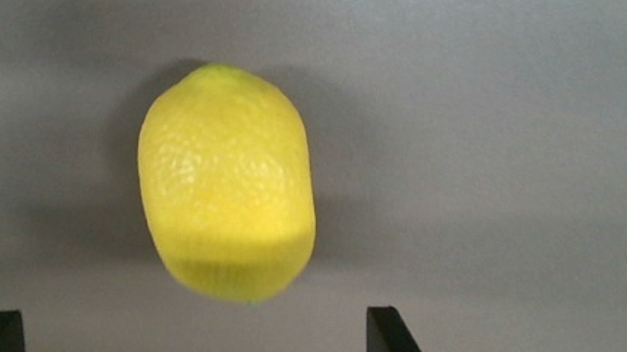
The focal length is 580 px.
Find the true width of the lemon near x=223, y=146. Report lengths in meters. Maybe 0.055 m.
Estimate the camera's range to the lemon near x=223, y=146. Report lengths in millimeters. 177 mm, roughly.
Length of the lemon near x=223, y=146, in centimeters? I'd say 7.9 cm.
